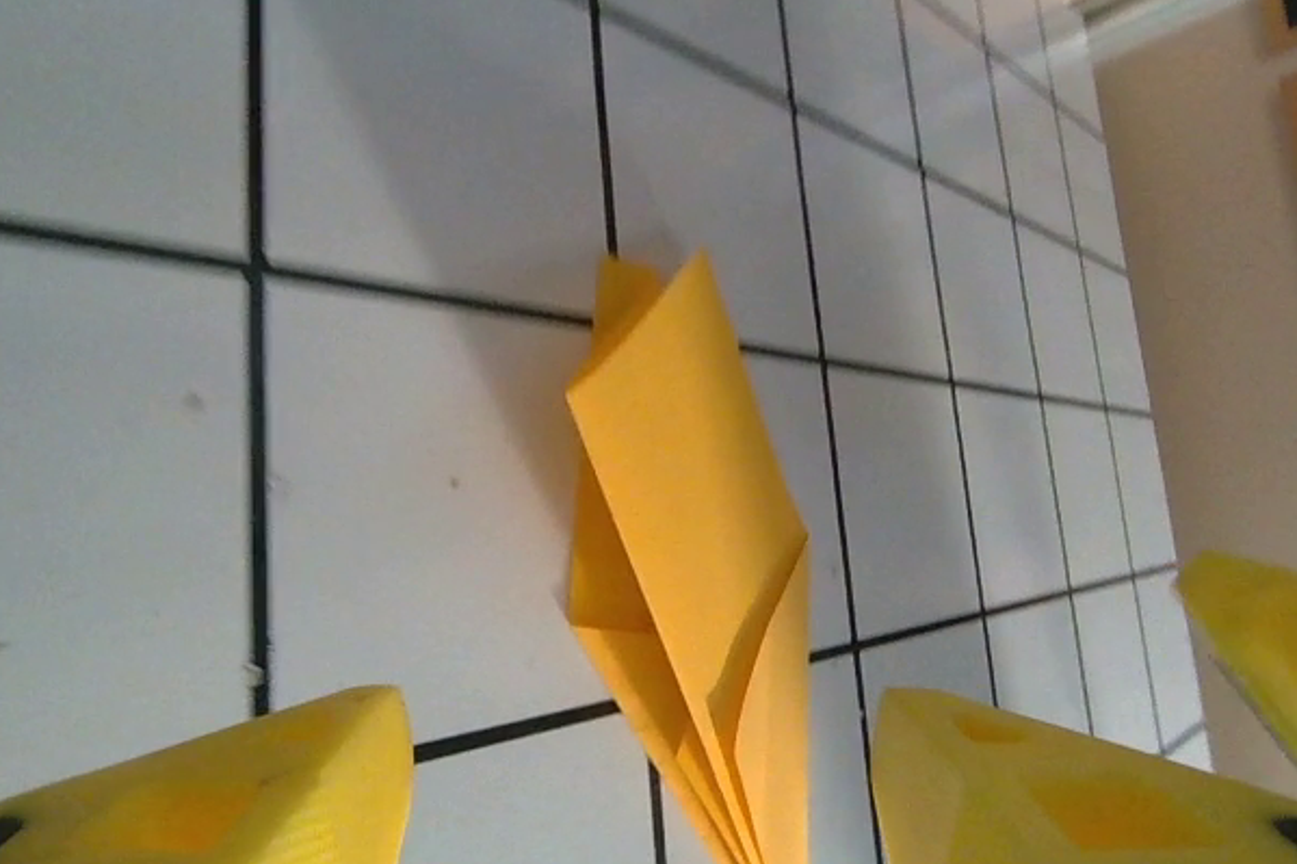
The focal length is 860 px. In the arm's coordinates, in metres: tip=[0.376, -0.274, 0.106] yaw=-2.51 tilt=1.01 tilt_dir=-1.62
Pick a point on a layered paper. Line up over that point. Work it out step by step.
Layered paper: pixel (687, 564)
Going straight down, the gripper lands at: (271, 692)
Error right in the image ≈ 0.090 m
Error up in the image ≈ 0.028 m
Image right, in the arm's axes = (cos(yaw), sin(yaw)) = (cos(-2.51), sin(-2.51)) = (-0.807, -0.590)
Image up, in the arm's axes = (-sin(yaw), cos(yaw)) = (0.590, -0.807)
Move = error right × image right + error up × image up = 0.090 × (-0.807, -0.590) + 0.028 × (0.590, -0.807) = (-0.056, -0.076) m
Goal = tip + move = (0.376, -0.274) + (-0.056, -0.076) = (0.320, -0.350) m
Distance to move = √((-0.056)² + (-0.076)²) = 0.094 m
Already lined up (within 0.02 m)? 0.094 ≥ 0.02, so no
